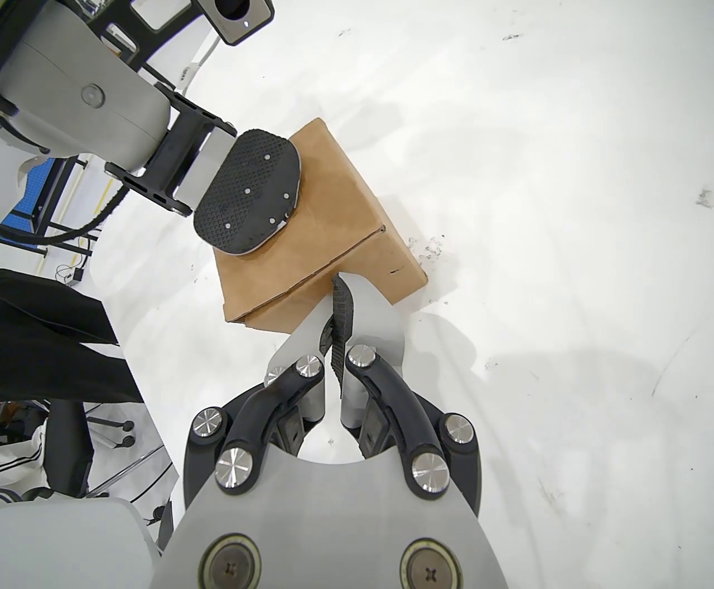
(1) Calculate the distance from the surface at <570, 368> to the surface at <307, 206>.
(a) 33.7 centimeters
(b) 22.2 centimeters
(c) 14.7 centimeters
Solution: c
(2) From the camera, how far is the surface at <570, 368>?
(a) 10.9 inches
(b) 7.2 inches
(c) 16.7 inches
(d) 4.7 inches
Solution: d
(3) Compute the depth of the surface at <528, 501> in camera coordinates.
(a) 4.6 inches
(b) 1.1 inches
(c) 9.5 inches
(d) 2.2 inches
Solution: a
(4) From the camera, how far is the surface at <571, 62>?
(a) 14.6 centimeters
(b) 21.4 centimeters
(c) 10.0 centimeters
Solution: a
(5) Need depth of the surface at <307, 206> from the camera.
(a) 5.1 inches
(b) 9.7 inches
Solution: a
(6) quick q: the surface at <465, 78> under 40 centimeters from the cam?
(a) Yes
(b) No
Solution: a
